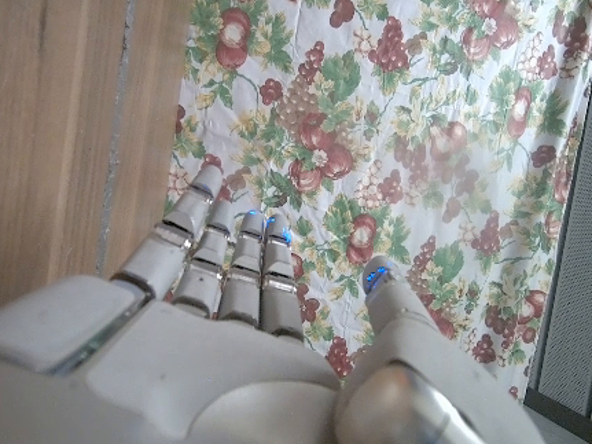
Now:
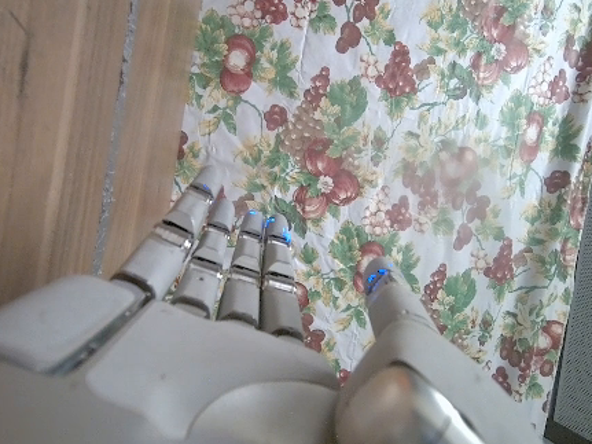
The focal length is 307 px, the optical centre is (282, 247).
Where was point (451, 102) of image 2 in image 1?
[442, 77]
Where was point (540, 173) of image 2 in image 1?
[527, 148]
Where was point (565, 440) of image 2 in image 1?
[546, 408]
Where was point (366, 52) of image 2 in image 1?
[359, 27]
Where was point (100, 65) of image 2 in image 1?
[106, 29]
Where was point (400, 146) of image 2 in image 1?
[392, 120]
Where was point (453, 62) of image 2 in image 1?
[445, 37]
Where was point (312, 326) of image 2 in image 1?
[307, 295]
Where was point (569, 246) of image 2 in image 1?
[553, 219]
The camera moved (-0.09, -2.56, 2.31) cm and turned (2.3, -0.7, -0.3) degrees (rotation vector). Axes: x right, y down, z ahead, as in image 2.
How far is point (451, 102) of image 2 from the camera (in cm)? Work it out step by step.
In image 1: (442, 77)
Lens distortion: small, but non-square pixels can throw off triangulation
Estimated depth: about 60.1 cm
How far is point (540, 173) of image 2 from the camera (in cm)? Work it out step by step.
In image 1: (527, 148)
Lens distortion: small, but non-square pixels can throw off triangulation
Estimated depth: about 64.5 cm
